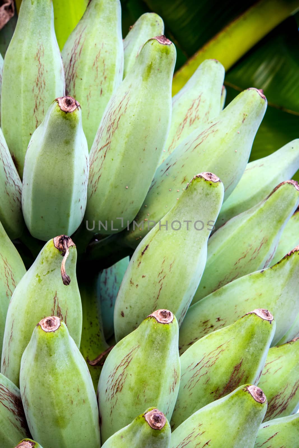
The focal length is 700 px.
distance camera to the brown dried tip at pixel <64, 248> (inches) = 15.6
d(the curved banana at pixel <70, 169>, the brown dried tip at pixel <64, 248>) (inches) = 2.1
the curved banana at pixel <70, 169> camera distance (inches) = 16.5
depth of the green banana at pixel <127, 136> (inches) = 17.4
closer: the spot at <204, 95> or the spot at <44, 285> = spot at <44, 285>
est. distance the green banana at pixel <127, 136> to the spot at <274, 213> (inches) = 4.4
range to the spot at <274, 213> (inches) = 18.3
